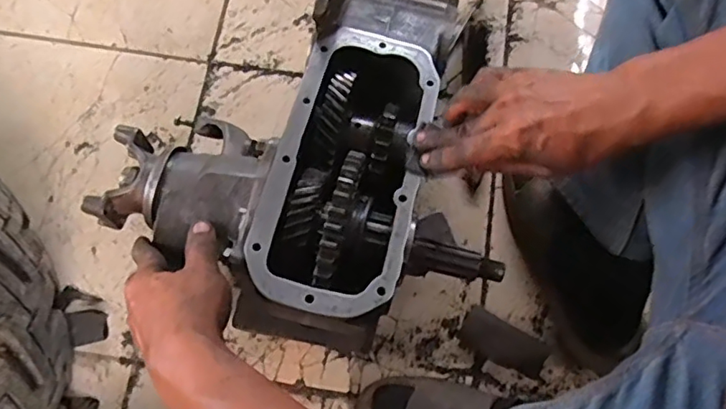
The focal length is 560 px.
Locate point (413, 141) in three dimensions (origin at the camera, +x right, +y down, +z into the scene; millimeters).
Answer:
(44, -54, 487)

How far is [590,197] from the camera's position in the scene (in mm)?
578

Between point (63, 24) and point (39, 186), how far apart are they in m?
0.24

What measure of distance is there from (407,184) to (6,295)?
39.3 cm

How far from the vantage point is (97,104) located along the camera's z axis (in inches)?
29.92

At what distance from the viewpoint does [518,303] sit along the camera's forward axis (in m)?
0.69

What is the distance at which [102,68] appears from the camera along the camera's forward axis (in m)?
0.77

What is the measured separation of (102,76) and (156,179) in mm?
376

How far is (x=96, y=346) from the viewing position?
0.67 metres

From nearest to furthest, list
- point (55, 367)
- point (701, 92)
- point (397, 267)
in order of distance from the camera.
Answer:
point (701, 92)
point (397, 267)
point (55, 367)

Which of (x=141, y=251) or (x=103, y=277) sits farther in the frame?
(x=103, y=277)

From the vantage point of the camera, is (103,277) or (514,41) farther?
(514,41)

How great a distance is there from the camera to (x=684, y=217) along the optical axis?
0.44m

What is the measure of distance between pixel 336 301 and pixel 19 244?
1.226 feet

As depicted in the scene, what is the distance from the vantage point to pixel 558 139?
0.41 metres

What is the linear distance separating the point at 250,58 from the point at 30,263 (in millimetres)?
378

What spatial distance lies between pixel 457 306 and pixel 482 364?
7.4 centimetres

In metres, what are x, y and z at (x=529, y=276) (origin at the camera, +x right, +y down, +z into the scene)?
(0.212, 0.091, 0.713)

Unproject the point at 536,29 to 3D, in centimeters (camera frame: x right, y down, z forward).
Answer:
(25.0, -25.3, 81.2)

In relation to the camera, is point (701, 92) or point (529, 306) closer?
point (701, 92)

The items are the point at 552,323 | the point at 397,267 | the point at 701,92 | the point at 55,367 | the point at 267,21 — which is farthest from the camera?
the point at 267,21

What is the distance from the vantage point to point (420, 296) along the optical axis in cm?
70.3

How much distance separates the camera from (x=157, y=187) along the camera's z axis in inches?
18.86
